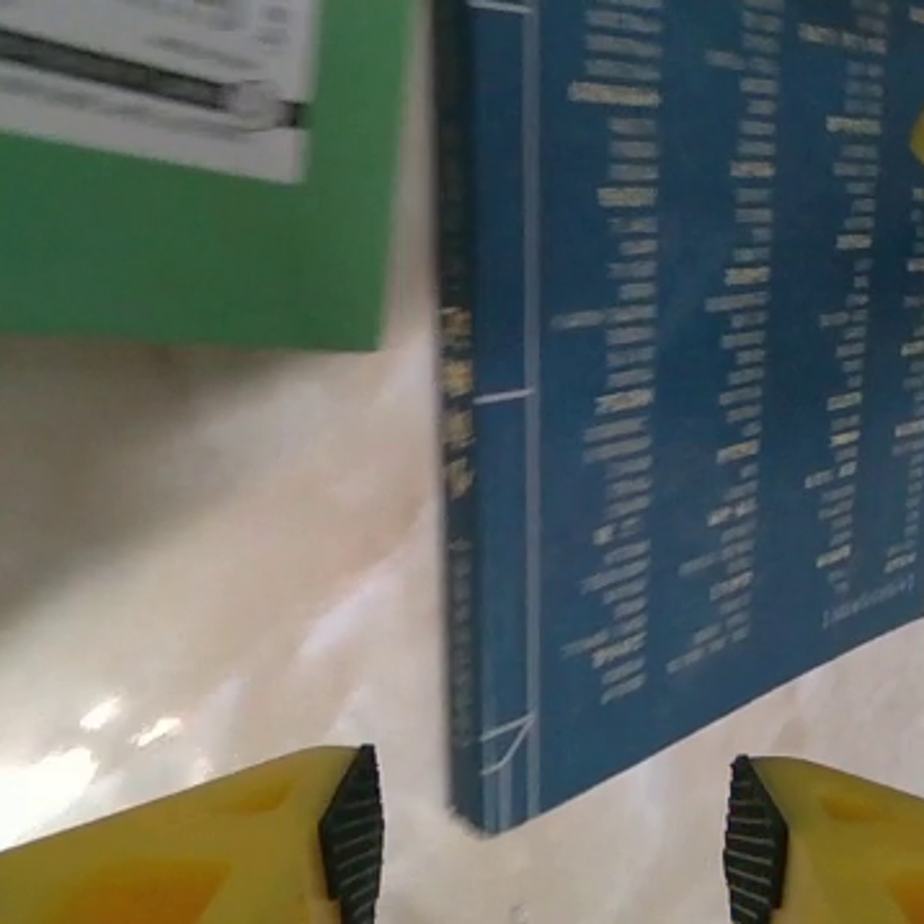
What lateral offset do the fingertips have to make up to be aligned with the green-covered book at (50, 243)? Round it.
My estimate is 0.05 m left.

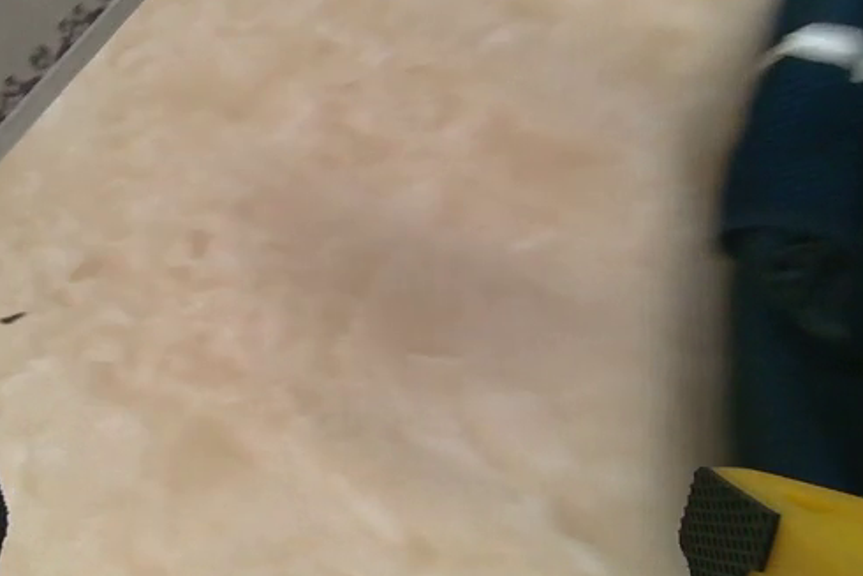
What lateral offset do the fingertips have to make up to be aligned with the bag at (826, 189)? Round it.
My estimate is 0.16 m right.

